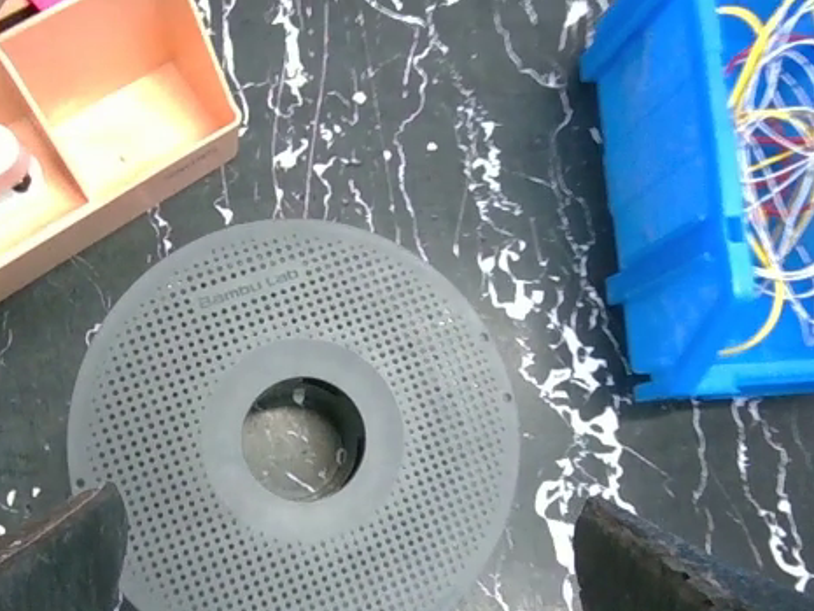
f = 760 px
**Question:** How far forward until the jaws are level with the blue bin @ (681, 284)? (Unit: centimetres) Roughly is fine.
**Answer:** 20 centimetres

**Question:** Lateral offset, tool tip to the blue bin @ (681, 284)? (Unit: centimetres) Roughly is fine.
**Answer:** Right by 16 centimetres

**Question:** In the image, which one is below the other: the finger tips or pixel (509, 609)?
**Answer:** Pixel (509, 609)

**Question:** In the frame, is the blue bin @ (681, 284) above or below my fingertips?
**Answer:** Above

